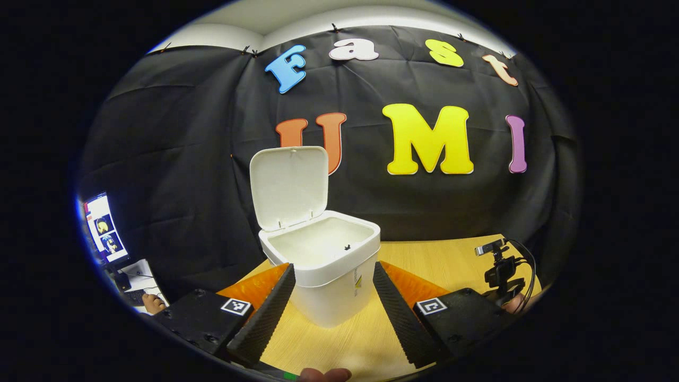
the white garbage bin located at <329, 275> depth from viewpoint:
233 mm
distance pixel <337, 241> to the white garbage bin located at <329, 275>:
206 mm
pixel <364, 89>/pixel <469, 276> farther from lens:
pixel <364, 89>
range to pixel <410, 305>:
71 mm
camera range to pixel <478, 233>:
569 mm
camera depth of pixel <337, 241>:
438 mm
